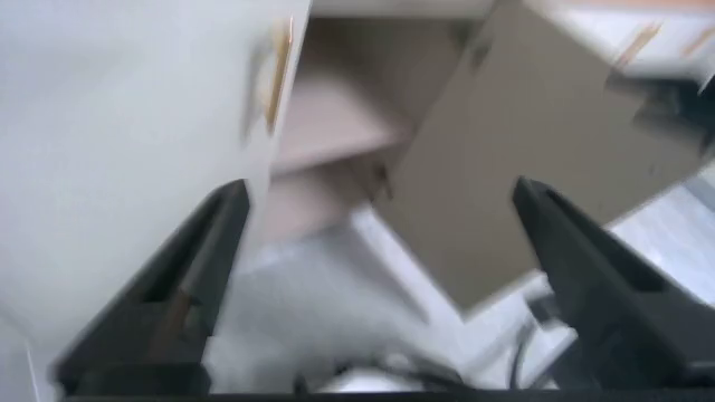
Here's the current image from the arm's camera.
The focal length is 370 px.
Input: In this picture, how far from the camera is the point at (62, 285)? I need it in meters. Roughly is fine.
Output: 0.50 m
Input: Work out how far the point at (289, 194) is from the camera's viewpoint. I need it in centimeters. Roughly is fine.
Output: 94 cm
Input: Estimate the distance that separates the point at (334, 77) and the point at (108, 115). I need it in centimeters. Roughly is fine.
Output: 58 cm
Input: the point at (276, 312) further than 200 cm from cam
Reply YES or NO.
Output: NO
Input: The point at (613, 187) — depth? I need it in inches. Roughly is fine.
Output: 23 in
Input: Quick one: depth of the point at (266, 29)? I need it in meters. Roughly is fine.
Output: 0.39 m
